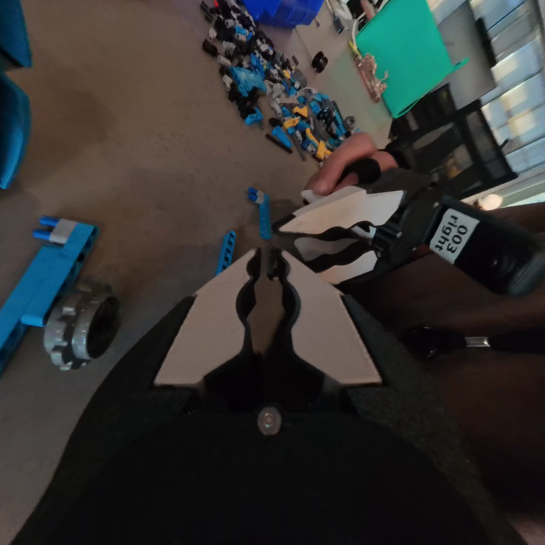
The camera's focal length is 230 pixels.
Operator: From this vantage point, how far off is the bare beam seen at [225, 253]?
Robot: 7.5 in.
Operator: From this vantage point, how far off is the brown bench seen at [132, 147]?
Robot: 6.6 in.
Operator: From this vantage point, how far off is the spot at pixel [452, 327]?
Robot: 9.2 in.
